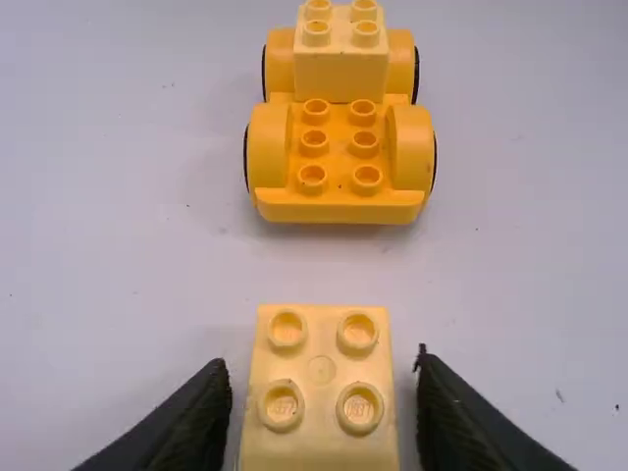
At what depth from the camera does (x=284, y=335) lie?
0.297ft

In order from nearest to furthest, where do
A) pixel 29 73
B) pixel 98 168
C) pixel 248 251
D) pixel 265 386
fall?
pixel 265 386, pixel 248 251, pixel 98 168, pixel 29 73

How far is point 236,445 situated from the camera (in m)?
0.094

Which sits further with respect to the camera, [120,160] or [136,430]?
[120,160]

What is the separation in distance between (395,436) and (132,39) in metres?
0.222

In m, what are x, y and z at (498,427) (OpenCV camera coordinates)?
(0.028, 0.030, 0.061)

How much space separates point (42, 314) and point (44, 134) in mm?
86

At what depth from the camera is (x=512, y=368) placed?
10.5 cm

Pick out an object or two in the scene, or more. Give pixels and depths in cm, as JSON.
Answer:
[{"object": "loose pale block", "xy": [321, 392], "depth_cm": 8.2}, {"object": "yellow chassis", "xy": [340, 156], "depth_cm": 12.0}]

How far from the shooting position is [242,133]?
6.24 inches

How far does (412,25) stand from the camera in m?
0.211

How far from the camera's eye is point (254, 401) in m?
0.081

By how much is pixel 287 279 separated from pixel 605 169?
13.2cm

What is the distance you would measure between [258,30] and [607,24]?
196mm

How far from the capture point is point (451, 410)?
0.070 meters

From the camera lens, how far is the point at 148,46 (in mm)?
196

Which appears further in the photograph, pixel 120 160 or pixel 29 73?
pixel 29 73

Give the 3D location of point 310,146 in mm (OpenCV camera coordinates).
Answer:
(-4, -28, 116)
